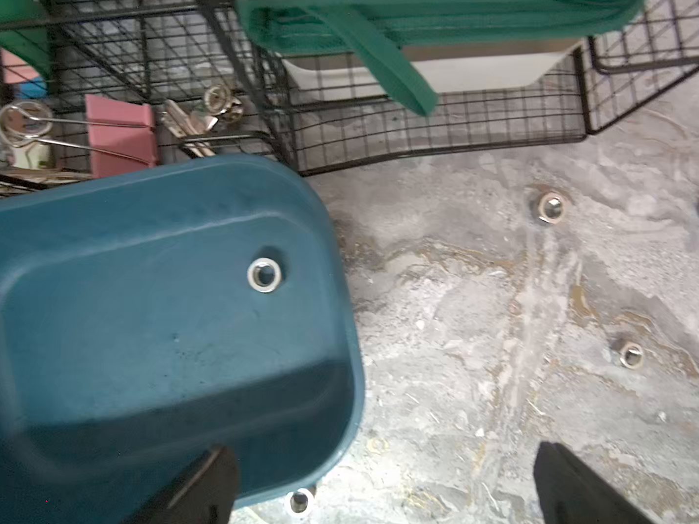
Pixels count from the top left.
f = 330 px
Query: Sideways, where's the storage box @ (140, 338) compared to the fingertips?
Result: 0.170m left
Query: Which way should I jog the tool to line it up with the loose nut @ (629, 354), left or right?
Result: right
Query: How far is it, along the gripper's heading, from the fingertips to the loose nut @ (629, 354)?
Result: approximately 0.138m
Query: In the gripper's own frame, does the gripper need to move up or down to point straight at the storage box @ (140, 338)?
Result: down
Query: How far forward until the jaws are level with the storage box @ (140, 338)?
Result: approximately 0.118m
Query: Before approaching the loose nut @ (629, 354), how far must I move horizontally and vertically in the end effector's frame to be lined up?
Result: 0.181m right, 0.076m down
